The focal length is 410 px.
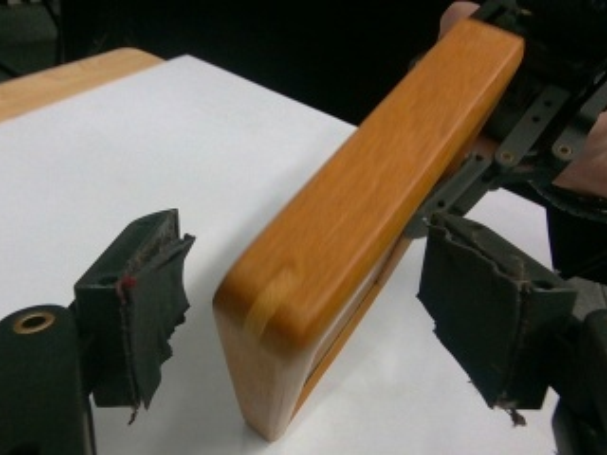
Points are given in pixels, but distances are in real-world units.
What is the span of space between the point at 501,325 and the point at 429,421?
20.7cm

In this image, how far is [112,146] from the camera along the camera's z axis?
0.36 m

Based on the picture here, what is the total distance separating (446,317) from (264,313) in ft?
0.14

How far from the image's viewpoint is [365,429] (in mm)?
236

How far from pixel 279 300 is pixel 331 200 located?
25 mm

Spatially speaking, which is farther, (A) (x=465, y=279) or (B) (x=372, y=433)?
(B) (x=372, y=433)

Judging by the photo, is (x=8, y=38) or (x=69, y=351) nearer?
(x=69, y=351)

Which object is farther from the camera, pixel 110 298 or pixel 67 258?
pixel 67 258

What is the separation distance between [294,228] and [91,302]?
4.0 cm

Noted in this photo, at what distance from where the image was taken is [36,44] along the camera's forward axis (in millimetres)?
1789

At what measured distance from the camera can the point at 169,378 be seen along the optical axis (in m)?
0.22

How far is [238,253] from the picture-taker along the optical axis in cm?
30.8

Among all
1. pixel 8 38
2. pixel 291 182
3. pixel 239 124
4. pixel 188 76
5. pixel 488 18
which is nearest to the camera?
pixel 488 18

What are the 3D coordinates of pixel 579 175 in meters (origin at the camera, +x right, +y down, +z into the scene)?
(0.182, -0.035, 0.289)

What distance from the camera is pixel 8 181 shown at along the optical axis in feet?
0.95

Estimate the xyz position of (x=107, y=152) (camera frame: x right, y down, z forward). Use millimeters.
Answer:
(-175, -67, 351)

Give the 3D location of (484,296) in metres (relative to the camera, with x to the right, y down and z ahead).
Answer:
(0.033, 0.013, 0.079)

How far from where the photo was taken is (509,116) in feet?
0.69

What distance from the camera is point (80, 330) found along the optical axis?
0.220 ft

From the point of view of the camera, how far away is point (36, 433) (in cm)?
4.5

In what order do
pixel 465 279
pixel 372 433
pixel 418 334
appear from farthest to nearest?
pixel 418 334
pixel 372 433
pixel 465 279

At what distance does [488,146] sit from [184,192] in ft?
0.76

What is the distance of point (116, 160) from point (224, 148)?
10.7cm
